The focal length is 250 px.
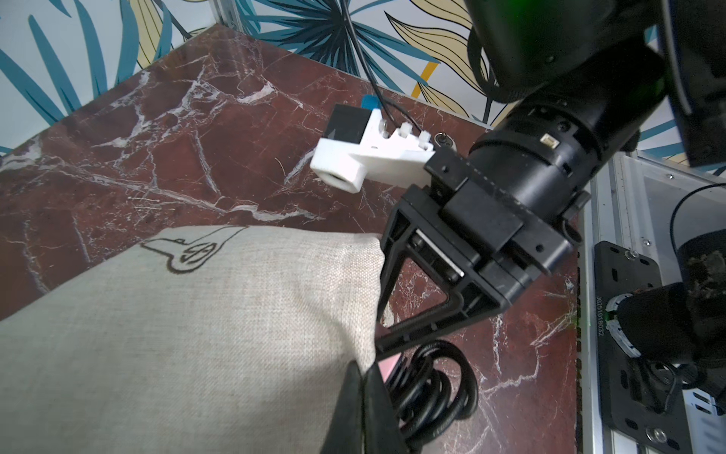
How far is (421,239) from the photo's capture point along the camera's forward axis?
12.0cm

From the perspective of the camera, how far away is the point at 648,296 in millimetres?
255

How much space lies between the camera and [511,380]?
0.25 m

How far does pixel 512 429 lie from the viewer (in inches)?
9.17

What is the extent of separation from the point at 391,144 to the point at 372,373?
0.11 m

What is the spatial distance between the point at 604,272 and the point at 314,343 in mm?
370

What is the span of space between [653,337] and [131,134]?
0.65 meters

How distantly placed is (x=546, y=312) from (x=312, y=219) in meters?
0.29

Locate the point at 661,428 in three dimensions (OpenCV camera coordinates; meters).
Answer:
(0.274, 0.173, 0.232)

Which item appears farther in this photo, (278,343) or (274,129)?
(274,129)

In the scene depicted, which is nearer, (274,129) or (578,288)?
(578,288)

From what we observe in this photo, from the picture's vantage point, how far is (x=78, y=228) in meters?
0.28

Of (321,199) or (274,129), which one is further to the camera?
(274,129)

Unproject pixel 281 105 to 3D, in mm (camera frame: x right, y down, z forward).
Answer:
(-131, -181, 409)

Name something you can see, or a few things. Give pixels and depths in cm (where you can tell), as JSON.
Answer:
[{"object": "beige bag", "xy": [205, 322], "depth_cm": 11.8}, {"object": "pink hair dryer", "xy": [390, 364]}]

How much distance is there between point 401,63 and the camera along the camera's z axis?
1.581ft

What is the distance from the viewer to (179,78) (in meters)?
0.42

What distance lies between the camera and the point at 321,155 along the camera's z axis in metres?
0.16
